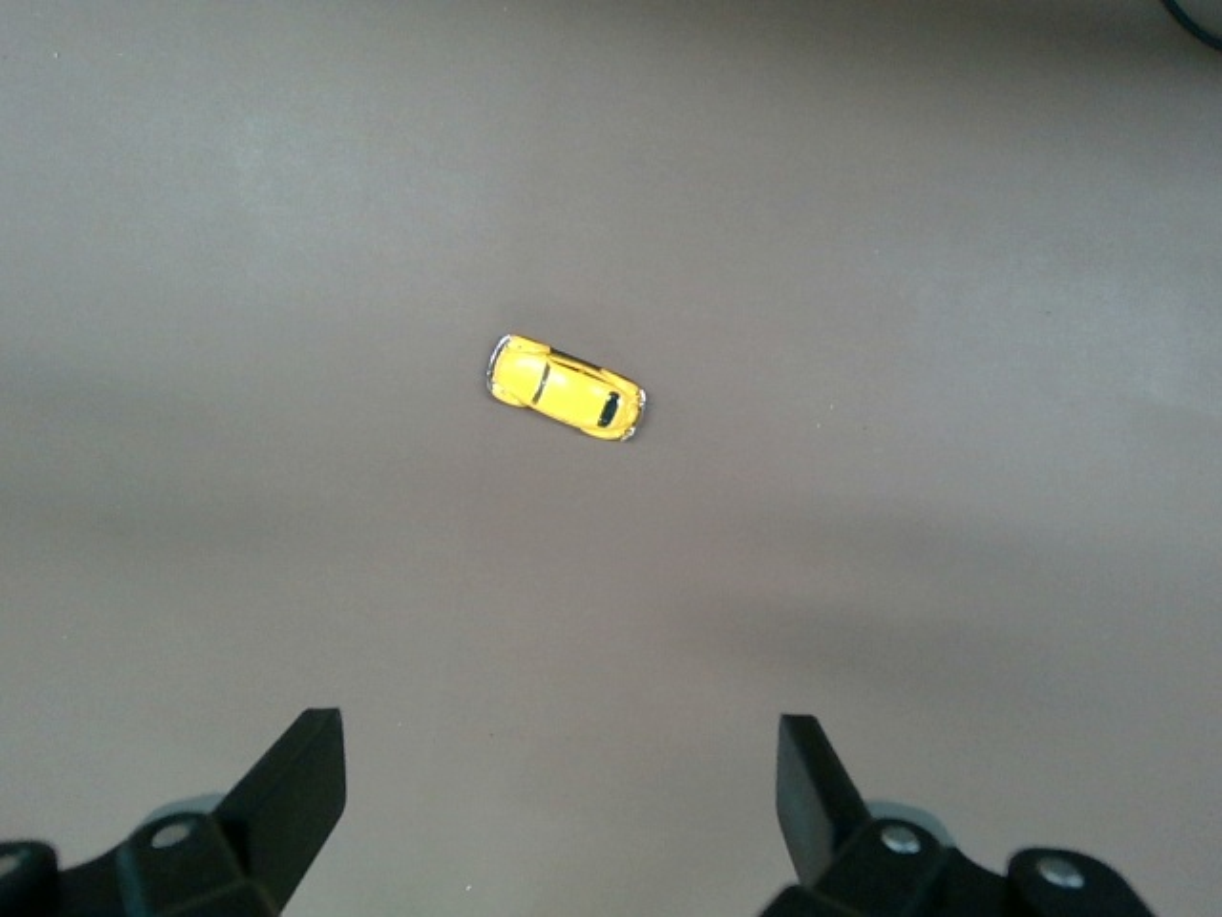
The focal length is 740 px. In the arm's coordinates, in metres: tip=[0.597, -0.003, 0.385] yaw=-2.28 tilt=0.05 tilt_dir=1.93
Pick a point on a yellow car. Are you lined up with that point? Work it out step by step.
Yellow car: pixel (583, 396)
Spot straight below the gripper: (607, 460)
Gap right in the image ≈ -0.015 m
Gap up in the image ≈ 0.050 m
Image right, in the arm's axes = (cos(yaw), sin(yaw)) = (cos(-2.28), sin(-2.28)) = (-0.651, -0.759)
Image up, in the arm's axes = (-sin(yaw), cos(yaw)) = (0.759, -0.651)
Move = gap right × image right + gap up × image up = -0.015 × (-0.651, -0.759) + 0.050 × (0.759, -0.651) = (0.048, -0.021) m
Goal = tip + move = (0.597, -0.003) + (0.048, -0.021) = (0.645, -0.024) m
Length of the move = √(0.048² + (-0.021)²) = 0.052 m
Lined up (within 0.02 m)? 0.052 ≥ 0.02, so no
